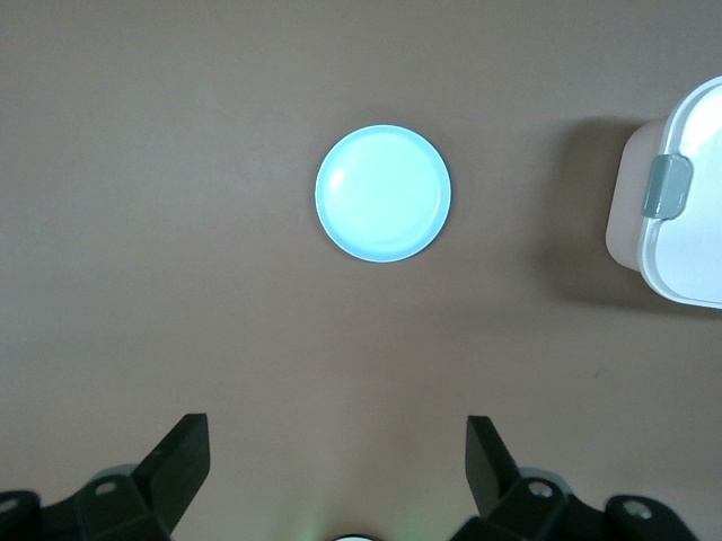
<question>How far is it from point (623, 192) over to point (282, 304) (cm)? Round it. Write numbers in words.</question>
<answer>Forty-nine centimetres</answer>
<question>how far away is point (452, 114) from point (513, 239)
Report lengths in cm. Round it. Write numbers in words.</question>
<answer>Nineteen centimetres</answer>
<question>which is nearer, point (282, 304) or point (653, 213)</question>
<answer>Point (653, 213)</answer>
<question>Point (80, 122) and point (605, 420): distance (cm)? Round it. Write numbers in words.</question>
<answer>Eighty-nine centimetres</answer>
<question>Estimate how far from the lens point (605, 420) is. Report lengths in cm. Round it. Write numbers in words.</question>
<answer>Sixty-six centimetres</answer>
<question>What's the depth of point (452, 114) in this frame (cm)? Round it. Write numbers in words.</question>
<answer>Fifty-nine centimetres</answer>
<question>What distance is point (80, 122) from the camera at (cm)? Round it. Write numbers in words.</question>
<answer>Sixty-two centimetres</answer>
